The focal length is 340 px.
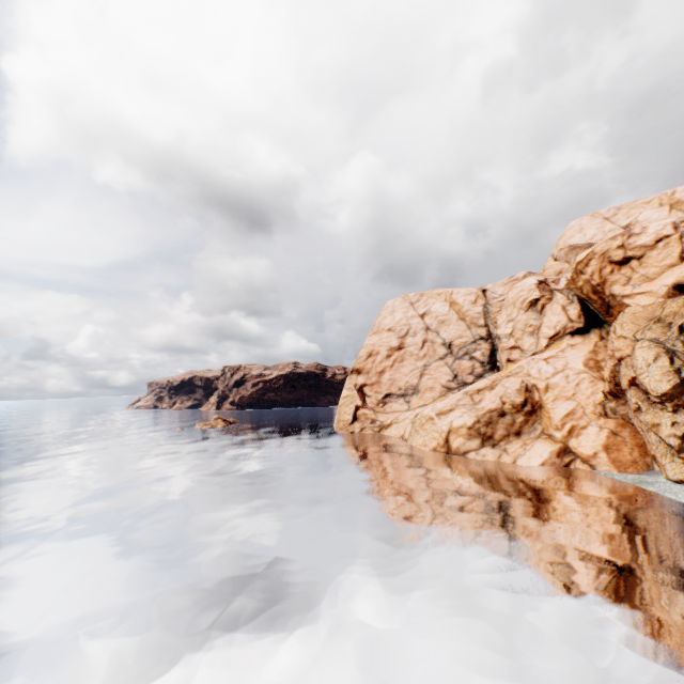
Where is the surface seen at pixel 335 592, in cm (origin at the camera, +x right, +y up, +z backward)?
(-28, -1018, -1390)

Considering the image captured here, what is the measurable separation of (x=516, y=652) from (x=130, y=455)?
4637 centimetres

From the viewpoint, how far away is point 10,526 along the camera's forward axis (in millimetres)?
22000

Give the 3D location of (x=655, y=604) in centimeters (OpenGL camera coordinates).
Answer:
(1159, -970, -1264)

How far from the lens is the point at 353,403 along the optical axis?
61.1 metres

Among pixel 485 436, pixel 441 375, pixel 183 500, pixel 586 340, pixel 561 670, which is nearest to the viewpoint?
pixel 561 670

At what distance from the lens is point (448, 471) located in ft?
103

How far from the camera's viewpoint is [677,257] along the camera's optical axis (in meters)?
37.6

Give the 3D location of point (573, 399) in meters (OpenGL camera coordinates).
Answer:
(23.81, -5.88, -35.19)

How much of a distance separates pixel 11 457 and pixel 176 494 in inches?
1377

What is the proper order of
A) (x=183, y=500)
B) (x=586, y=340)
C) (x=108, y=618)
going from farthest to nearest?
(x=586, y=340) → (x=183, y=500) → (x=108, y=618)

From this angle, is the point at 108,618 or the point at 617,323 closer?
the point at 108,618

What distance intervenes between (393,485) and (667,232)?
141 ft

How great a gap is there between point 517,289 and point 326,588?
51.6 metres

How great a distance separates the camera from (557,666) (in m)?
10.1

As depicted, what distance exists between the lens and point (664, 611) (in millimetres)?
12242

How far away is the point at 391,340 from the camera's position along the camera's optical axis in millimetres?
71375

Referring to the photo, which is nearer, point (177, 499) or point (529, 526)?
point (529, 526)

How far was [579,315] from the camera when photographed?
1724 inches

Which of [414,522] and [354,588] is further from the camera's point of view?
[414,522]

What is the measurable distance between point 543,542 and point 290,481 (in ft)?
63.7

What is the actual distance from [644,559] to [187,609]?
20.0 metres

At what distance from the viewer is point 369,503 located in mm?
23844
